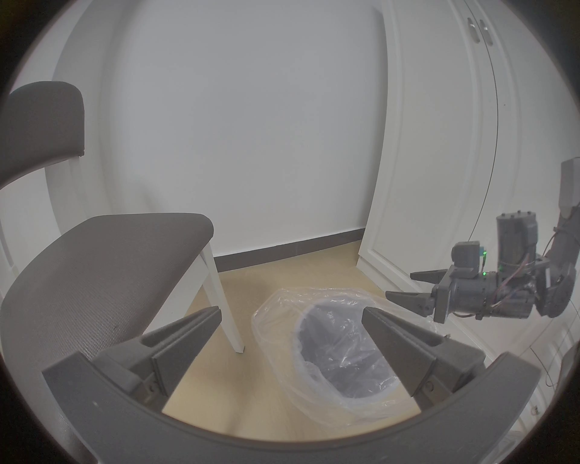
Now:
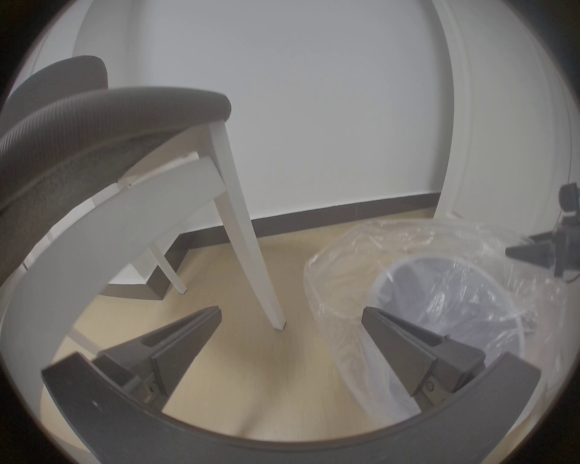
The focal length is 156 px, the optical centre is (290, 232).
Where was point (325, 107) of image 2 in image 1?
[274, 168]
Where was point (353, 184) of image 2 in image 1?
[293, 227]
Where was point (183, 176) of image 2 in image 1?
[191, 276]
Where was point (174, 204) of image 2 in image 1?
[190, 293]
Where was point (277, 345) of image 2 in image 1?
[241, 364]
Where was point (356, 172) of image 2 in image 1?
[296, 218]
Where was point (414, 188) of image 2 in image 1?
[345, 226]
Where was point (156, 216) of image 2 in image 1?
[185, 303]
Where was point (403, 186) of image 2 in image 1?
[335, 226]
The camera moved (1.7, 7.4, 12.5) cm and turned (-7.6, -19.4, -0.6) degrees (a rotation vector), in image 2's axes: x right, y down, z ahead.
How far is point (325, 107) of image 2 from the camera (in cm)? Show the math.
Match in image 1: (274, 168)
Lens distortion: too large to triangulate
Depth by eye ≈ 42.3 cm
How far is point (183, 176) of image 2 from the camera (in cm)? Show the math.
Match in image 1: (191, 276)
Lens distortion: too large to triangulate
Depth by eye ≈ 9.9 cm
